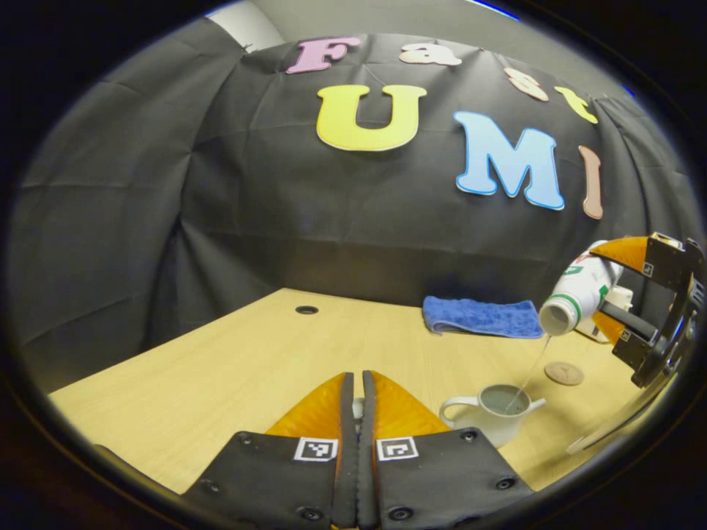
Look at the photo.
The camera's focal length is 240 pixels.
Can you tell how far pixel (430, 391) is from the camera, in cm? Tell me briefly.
The distance from the camera to pixel (430, 391) is 26.6 centimeters.
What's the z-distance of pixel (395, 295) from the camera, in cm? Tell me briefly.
The distance from the camera to pixel (395, 295) is 67.2 centimeters.
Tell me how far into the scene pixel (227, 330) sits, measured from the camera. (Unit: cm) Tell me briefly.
Along the camera's viewing axis, pixel (227, 330) is 38.9 centimeters out.
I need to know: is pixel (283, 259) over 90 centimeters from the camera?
no
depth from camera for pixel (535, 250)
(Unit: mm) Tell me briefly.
Pixel (535, 250) has a depth from the camera of 544 millimeters.
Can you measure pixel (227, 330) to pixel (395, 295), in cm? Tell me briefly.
From pixel (227, 330) to pixel (395, 295) it is 46.4 centimeters.
